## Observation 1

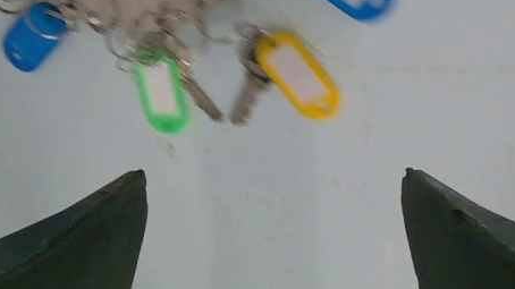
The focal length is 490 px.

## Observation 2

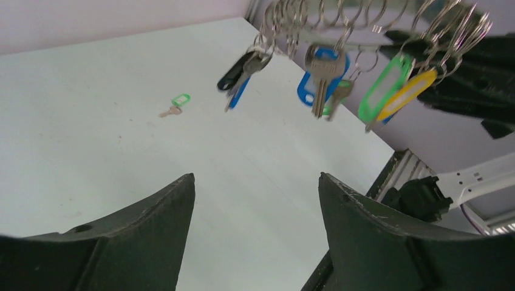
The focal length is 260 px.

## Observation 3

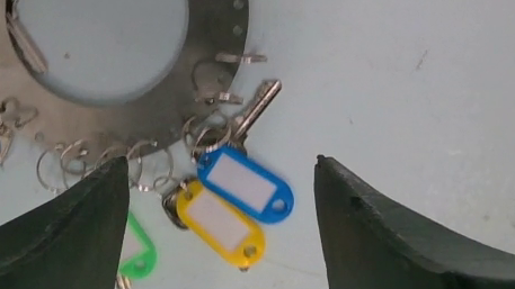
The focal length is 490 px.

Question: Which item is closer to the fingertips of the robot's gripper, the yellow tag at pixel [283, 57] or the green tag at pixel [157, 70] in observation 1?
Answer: the yellow tag

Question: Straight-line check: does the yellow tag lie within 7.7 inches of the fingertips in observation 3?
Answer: yes

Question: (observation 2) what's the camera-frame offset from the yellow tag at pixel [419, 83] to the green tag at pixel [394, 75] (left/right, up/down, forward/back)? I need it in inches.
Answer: 0.5 inches to the left, 0.3 inches up and 0.4 inches forward

